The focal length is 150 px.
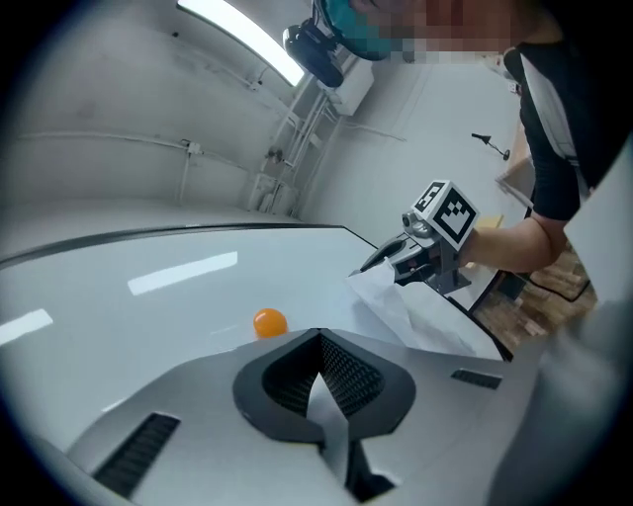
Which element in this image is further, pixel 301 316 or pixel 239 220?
pixel 239 220

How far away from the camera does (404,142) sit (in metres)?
1.618

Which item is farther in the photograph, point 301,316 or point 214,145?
point 214,145

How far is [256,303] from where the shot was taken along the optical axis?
0.442 feet

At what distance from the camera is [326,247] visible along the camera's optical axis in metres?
0.352

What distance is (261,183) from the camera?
1.654 m

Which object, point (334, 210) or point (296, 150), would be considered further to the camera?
point (334, 210)

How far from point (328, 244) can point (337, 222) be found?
6.258 feet

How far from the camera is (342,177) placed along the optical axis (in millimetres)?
2090

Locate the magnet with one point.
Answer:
(270, 322)

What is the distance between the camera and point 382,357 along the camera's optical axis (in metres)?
0.066

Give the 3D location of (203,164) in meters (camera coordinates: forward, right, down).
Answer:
(1.037, -1.021, -0.805)

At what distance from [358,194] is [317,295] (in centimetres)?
212.9

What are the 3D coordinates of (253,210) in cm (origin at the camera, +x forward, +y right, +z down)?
(179.8, -80.9, -56.3)

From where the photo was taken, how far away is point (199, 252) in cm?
15.3

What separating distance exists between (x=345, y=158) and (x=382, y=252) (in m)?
2.314

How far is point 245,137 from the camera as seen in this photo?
1321 mm
